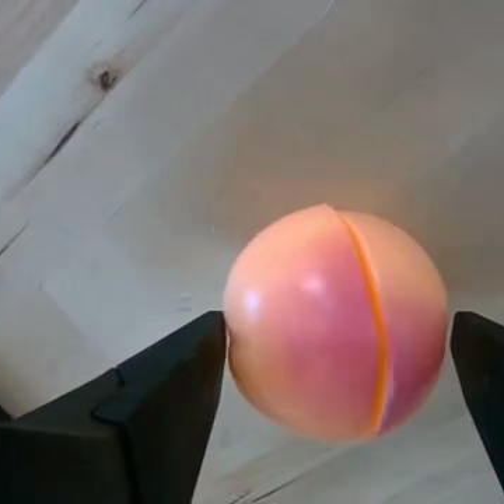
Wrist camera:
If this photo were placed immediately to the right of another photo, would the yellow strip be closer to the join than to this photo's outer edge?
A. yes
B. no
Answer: B
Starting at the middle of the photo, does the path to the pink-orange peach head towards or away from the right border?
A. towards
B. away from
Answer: A
